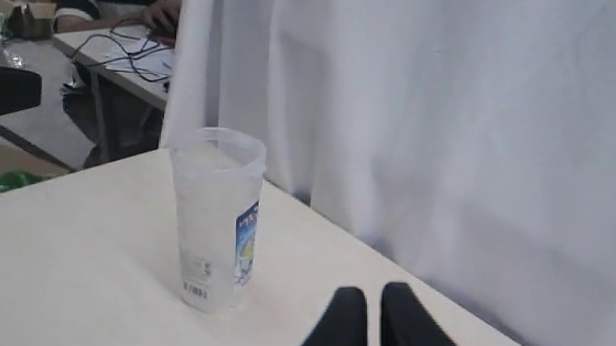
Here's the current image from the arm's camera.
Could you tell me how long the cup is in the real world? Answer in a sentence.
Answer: My estimate is 18.4cm.
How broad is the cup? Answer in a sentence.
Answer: It's about 7.3cm across.
